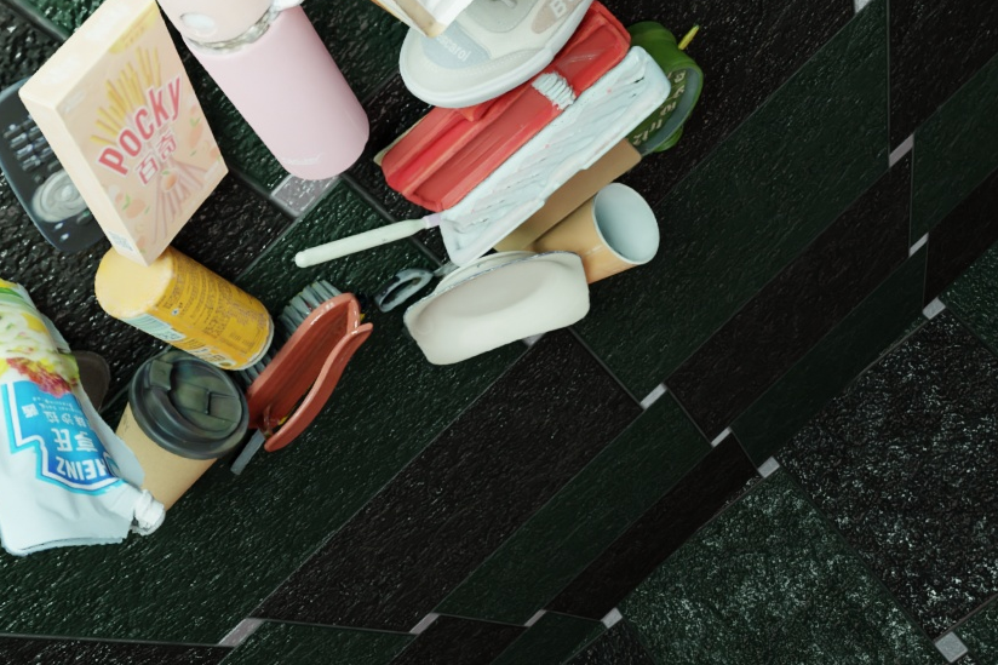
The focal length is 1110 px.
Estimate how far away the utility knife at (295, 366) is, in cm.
98.1
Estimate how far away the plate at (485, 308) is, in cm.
100.1
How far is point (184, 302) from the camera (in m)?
0.74
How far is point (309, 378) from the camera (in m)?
0.87
